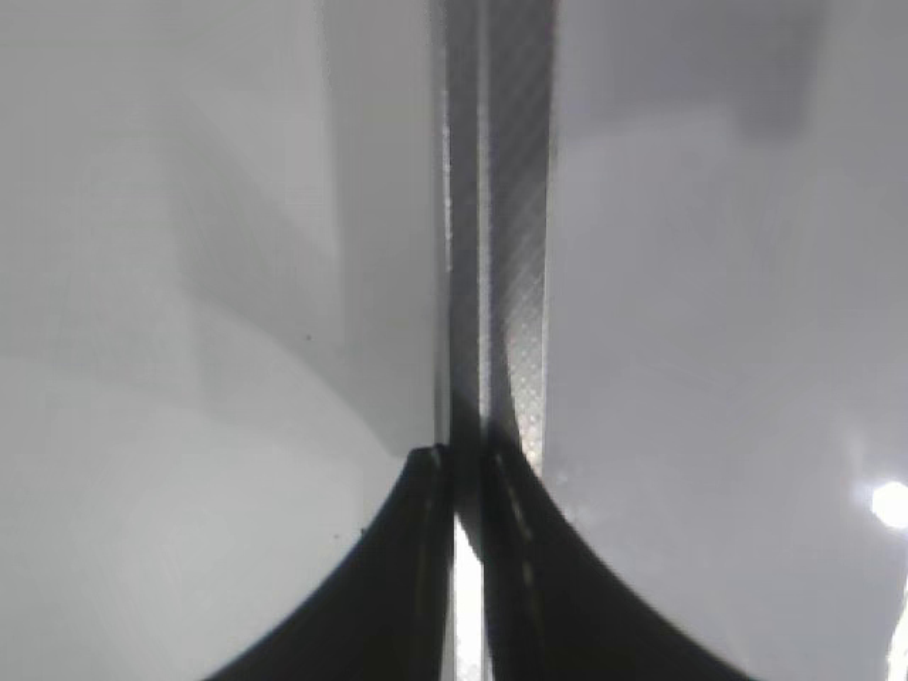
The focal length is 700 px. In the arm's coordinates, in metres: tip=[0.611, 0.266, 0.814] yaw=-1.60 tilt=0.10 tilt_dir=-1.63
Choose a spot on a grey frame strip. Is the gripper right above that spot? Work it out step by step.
Grey frame strip: at (498, 213)
Where the gripper would land: (465, 499)
Offset right in the picture ≈ 0.003 m
Offset up in the picture ≈ 0.053 m
Picture right, in the arm's axes = (cos(yaw), sin(yaw)) = (cos(-1.60), sin(-1.60)) = (-0.029, -1.000)
Picture up, in the arm's axes = (-sin(yaw), cos(yaw)) = (1.000, -0.029)
Move = offset right × picture right + offset up × picture up = 0.003 × (-0.029, -1.000) + 0.053 × (1.000, -0.029) = (0.053, -0.005) m
New position = tip + move = (0.611, 0.266) + (0.053, -0.005) = (0.664, 0.261) m
Length of the move = √(0.053² + (-0.005)²) = 0.053 m
Lined up (within 0.02 m)? 0.053 ≥ 0.02, so no
